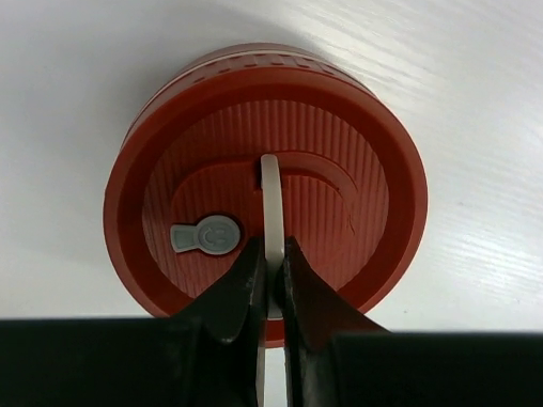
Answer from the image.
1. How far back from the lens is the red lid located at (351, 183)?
approx. 142 mm
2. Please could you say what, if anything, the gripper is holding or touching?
The gripper appears to have a thin, whitish, stick-like strip between its dark fingers.
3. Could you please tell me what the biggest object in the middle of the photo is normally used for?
Covering or closing a container
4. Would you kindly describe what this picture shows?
A round red lid with a ridged top and a small grey tab is seen from above on a pale, shiny surface, with dark gripper fingers and a thin whitish strip in front of it.
